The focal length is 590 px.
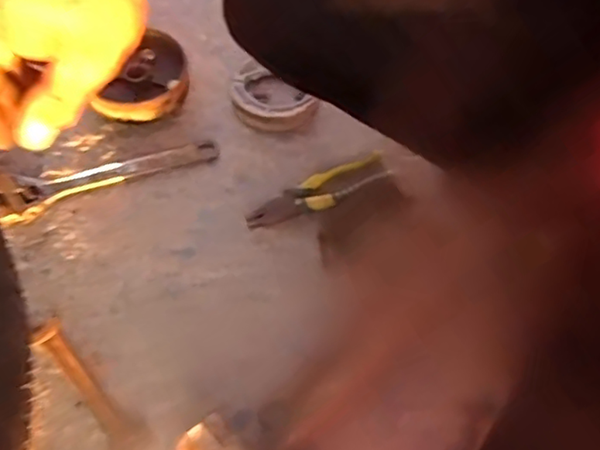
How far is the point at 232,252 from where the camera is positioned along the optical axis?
2.293ft

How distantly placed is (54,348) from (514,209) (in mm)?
537

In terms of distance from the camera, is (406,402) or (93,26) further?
(406,402)

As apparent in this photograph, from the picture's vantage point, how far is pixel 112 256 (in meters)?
0.70

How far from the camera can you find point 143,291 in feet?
2.23

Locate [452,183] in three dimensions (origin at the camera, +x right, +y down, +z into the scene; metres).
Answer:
(0.191, -0.052, 0.717)

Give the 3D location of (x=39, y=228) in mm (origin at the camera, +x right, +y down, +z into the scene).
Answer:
(-308, 2, 717)

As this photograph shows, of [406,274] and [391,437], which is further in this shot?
[406,274]

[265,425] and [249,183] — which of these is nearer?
[265,425]

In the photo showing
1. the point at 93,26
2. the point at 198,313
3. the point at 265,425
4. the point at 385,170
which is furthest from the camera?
the point at 385,170

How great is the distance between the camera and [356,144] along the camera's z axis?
75.9 cm

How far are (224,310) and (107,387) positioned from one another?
0.14 m

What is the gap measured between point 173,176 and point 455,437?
1.472 feet

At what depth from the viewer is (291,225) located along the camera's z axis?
2.331 ft

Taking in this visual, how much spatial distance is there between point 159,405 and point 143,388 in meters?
0.02

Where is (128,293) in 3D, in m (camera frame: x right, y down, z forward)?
(-0.190, 0.076, 0.678)

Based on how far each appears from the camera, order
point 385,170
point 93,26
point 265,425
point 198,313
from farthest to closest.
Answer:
1. point 385,170
2. point 198,313
3. point 265,425
4. point 93,26

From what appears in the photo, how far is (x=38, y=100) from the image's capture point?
31.1 centimetres

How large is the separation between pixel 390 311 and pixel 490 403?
14.2 centimetres

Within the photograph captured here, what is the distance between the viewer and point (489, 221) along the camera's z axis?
0.69 metres

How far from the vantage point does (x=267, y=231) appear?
70.8 cm

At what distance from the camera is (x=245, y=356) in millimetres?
643

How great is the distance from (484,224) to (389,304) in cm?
15.3
